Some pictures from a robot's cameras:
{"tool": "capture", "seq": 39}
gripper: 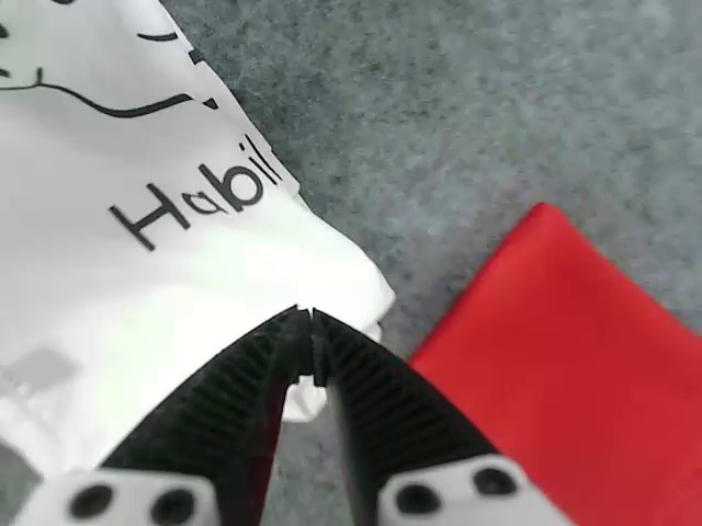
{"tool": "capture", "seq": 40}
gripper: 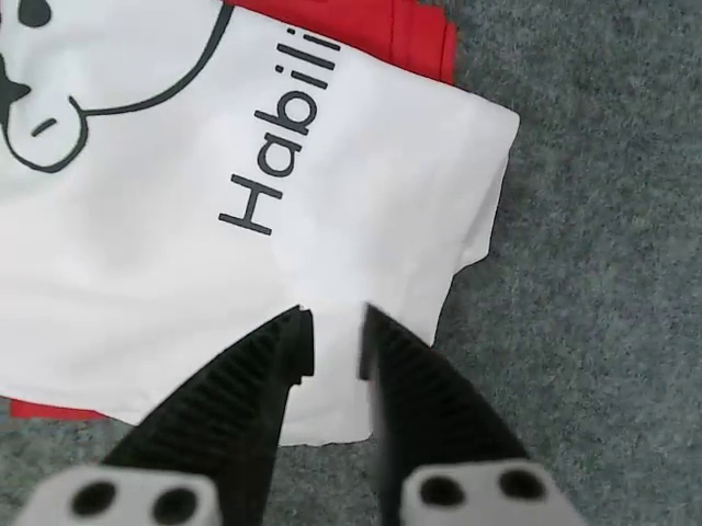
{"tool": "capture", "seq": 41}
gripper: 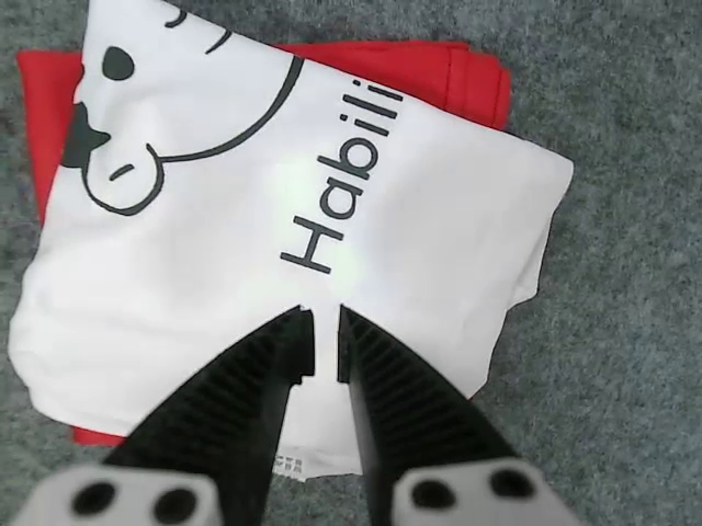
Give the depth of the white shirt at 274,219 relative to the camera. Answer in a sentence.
The estimated depth of the white shirt at 274,219 from the camera is 17 centimetres.
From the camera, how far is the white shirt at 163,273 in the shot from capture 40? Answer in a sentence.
The white shirt at 163,273 in the shot from capture 40 has a depth from the camera of 16 centimetres.
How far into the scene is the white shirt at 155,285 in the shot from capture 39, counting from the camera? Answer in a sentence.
The estimated depth of the white shirt at 155,285 in the shot from capture 39 from the camera is 18 centimetres.
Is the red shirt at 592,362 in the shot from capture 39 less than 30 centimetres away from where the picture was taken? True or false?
True
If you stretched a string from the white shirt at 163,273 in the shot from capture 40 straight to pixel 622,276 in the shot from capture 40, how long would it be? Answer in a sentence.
Pixel 622,276 in the shot from capture 40 lies at a distance from the white shirt at 163,273 in the shot from capture 40 of about 20 centimetres.
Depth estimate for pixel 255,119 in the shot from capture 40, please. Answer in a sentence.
Pixel 255,119 in the shot from capture 40 is at a depth of 16 centimetres.
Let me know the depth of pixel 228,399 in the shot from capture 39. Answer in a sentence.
The camera sees pixel 228,399 in the shot from capture 39 at a depth of 10 centimetres.
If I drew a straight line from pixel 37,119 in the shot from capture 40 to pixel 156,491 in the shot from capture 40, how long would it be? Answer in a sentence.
The distance from pixel 37,119 in the shot from capture 40 to pixel 156,491 in the shot from capture 40 is 13 centimetres.
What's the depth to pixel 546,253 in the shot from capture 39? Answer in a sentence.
The range from the camera to pixel 546,253 in the shot from capture 39 is 21 centimetres.
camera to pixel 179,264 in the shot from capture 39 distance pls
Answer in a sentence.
Pixel 179,264 in the shot from capture 39 lies at roughly 18 centimetres from the camera.
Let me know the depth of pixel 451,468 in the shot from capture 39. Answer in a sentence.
From where the picture was taken, pixel 451,468 in the shot from capture 39 is about 8 centimetres away.
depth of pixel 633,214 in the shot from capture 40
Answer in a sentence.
The estimated depth of pixel 633,214 in the shot from capture 40 from the camera is 23 centimetres.
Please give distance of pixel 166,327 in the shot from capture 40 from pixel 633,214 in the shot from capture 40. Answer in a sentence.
A straight line from pixel 166,327 in the shot from capture 40 to pixel 633,214 in the shot from capture 40 would be 21 centimetres long.
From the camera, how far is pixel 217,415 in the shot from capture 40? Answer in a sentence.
From the lens, pixel 217,415 in the shot from capture 40 is about 9 centimetres away.
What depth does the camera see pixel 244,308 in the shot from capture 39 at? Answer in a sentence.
Judging by eye, pixel 244,308 in the shot from capture 39 is 19 centimetres from the camera.
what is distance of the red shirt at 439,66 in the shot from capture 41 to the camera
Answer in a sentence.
The range from the camera to the red shirt at 439,66 in the shot from capture 41 is 18 centimetres.
